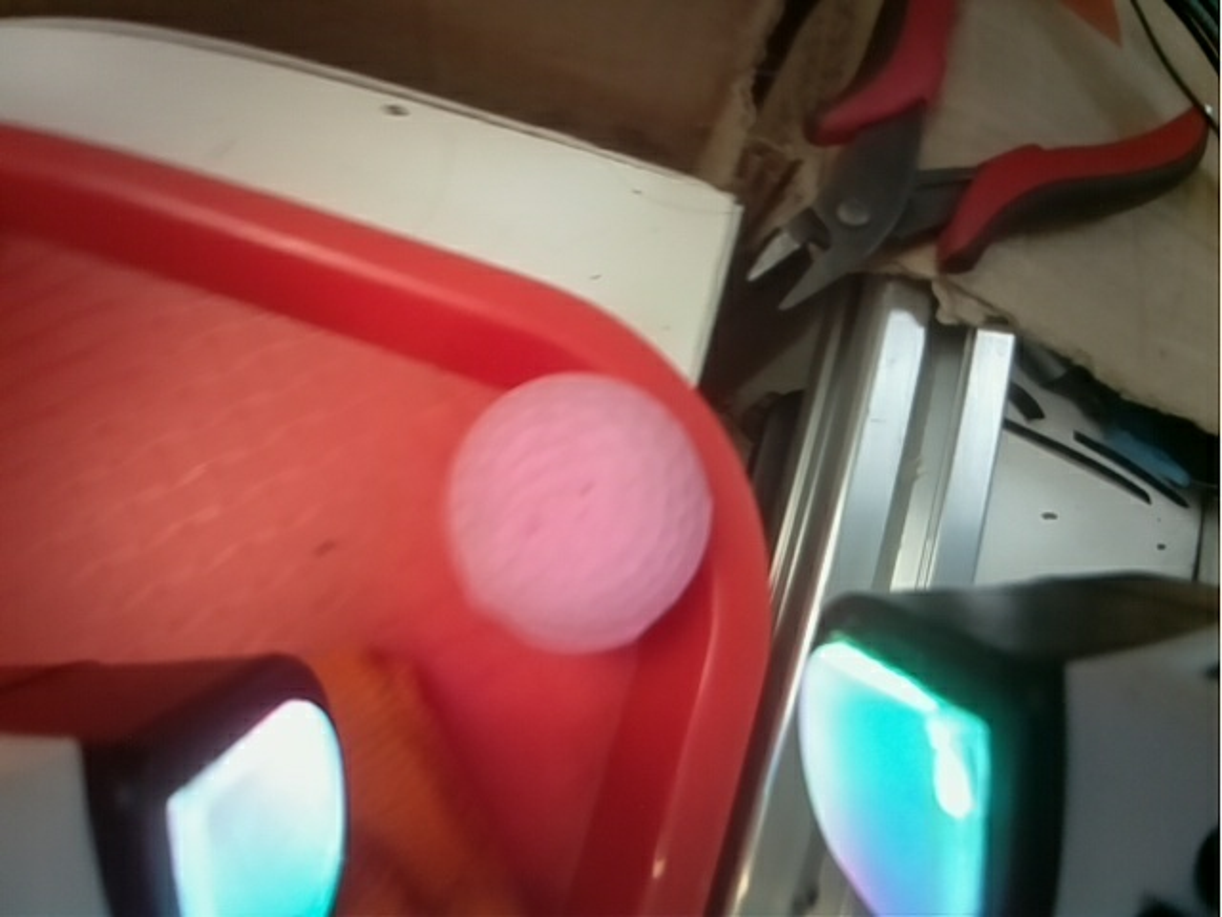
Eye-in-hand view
required jaw opening for the ball ... 4 cm.
the ball distance from lens ... 9 cm.
